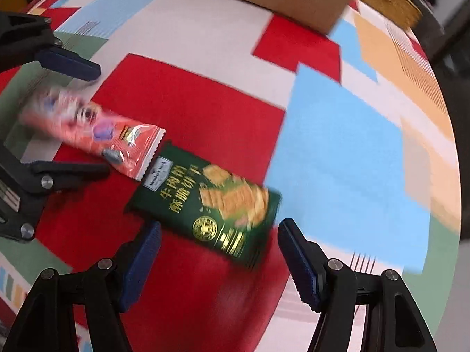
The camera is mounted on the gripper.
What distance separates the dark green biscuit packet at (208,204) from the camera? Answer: The camera is separated from the dark green biscuit packet at (208,204) by 12.5 centimeters.
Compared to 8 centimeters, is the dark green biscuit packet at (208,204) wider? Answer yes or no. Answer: No.
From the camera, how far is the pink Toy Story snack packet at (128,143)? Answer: In this image, the depth of the pink Toy Story snack packet at (128,143) is roughly 13.4 centimeters.
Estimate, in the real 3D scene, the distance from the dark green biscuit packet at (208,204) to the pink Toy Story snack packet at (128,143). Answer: The distance separating the dark green biscuit packet at (208,204) and the pink Toy Story snack packet at (128,143) is roughly 6.6 centimeters.
